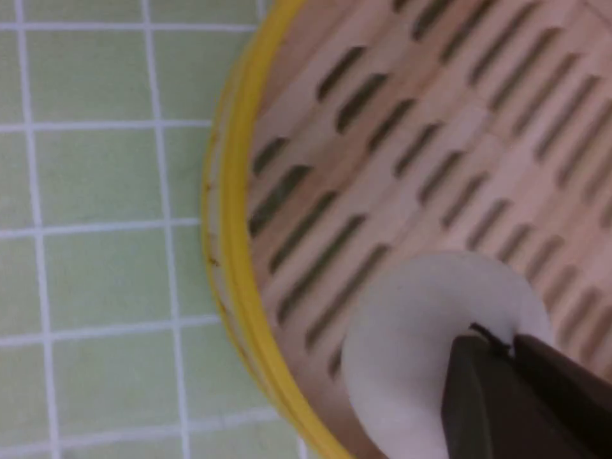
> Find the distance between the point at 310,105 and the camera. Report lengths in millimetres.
232
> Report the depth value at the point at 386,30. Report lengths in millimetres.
247
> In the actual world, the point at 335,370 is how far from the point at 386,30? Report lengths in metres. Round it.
0.14
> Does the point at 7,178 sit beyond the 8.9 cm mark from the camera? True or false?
true
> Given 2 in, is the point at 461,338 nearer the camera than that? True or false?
false
